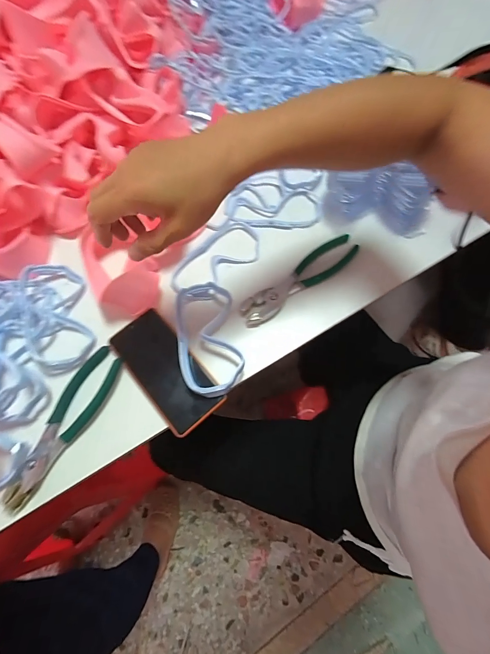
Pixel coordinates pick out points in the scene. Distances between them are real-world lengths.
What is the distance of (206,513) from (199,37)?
4.037 ft

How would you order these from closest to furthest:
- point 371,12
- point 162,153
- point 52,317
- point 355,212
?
1. point 162,153
2. point 52,317
3. point 355,212
4. point 371,12

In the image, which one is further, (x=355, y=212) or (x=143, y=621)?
(x=143, y=621)

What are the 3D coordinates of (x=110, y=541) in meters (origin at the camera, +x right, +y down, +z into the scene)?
(-0.443, 0.707, 1.042)

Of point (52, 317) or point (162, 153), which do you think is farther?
point (52, 317)

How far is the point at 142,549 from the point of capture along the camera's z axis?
0.91 metres

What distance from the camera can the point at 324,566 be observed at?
3.269 feet

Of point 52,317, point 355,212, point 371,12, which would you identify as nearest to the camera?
point 52,317

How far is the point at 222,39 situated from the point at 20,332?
0.61 m

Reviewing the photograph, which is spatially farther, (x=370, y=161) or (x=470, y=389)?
(x=370, y=161)

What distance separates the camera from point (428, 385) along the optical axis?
1.465 feet

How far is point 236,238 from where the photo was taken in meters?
0.48

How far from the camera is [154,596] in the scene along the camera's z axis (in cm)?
101.3

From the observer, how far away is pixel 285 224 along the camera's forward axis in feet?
1.60

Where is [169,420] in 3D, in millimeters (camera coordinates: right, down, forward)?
(-94, 116, 392)

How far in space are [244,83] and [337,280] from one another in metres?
0.40

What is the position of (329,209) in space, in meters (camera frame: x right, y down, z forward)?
(0.126, -0.175, 0.474)

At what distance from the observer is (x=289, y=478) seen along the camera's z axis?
1.956 ft

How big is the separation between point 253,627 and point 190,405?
3.229 ft

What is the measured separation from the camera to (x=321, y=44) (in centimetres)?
60.1

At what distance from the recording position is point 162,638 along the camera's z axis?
0.94 metres

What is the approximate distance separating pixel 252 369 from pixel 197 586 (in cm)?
95.9

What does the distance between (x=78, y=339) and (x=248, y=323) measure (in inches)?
9.40
